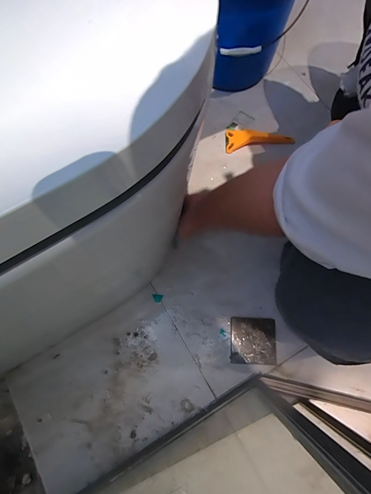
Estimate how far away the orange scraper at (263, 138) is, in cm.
68.7
